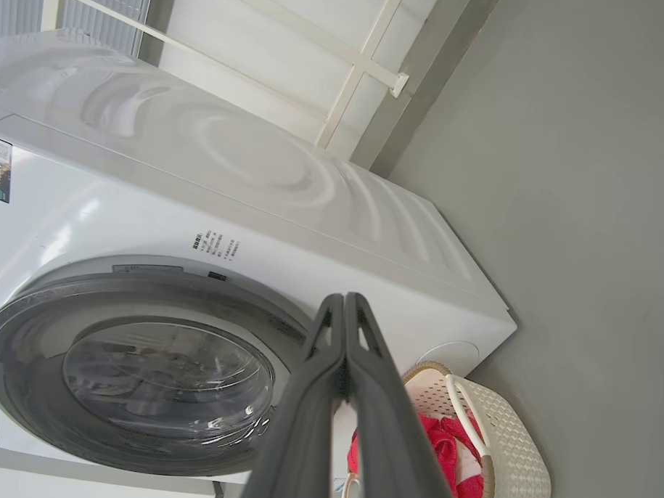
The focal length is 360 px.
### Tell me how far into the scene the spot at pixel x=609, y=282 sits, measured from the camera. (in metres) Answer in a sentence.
The photo places the spot at pixel x=609, y=282 at a depth of 0.463 metres.

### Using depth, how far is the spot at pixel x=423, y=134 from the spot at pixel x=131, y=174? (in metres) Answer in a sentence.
The spot at pixel x=131, y=174 lies at a distance from the spot at pixel x=423, y=134 of about 0.951 metres.

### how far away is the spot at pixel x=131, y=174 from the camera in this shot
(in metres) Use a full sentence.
The distance from the camera to the spot at pixel x=131, y=174 comes out to 0.385 metres.

